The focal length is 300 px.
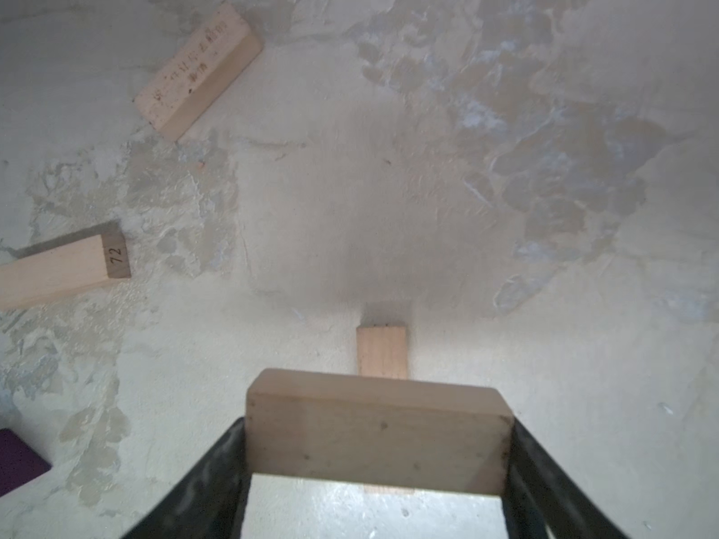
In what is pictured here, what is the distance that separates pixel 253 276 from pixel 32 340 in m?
0.15

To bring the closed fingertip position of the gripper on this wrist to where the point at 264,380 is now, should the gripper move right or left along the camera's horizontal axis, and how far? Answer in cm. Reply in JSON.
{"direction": "left", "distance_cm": 3.1}

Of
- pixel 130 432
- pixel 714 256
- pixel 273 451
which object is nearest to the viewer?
pixel 273 451

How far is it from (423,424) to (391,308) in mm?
84

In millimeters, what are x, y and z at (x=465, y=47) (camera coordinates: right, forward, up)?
(58, 160, 112)

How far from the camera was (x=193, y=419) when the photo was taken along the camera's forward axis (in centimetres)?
18.2

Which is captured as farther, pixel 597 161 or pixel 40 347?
pixel 40 347

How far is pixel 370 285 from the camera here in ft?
0.54

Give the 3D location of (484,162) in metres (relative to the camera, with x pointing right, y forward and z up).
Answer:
(0.066, 0.157, 0.053)

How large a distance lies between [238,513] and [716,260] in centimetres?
22.2

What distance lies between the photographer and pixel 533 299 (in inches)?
5.97

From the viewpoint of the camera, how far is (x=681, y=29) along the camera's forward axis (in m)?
0.14

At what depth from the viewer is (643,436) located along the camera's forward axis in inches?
5.59

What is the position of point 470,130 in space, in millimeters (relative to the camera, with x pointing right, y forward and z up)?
(60, 158, 70)

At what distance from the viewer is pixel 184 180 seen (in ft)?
0.61

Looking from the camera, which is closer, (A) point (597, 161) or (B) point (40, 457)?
(A) point (597, 161)

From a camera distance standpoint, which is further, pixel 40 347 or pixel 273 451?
pixel 40 347

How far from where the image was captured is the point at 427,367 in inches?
6.29

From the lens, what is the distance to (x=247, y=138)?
18.0 centimetres

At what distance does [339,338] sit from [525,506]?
10.9cm

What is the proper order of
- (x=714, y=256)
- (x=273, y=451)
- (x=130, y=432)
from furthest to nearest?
(x=130, y=432)
(x=714, y=256)
(x=273, y=451)

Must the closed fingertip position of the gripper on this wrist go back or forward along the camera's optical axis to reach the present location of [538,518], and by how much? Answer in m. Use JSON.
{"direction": "back", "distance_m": 0.025}

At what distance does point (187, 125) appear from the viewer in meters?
0.18

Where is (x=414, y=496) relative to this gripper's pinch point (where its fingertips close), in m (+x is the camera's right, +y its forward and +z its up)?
(0.026, 0.065, -0.062)

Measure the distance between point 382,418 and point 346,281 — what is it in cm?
9.2

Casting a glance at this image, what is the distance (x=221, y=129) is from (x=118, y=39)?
0.302 feet

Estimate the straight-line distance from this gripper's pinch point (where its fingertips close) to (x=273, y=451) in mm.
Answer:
29
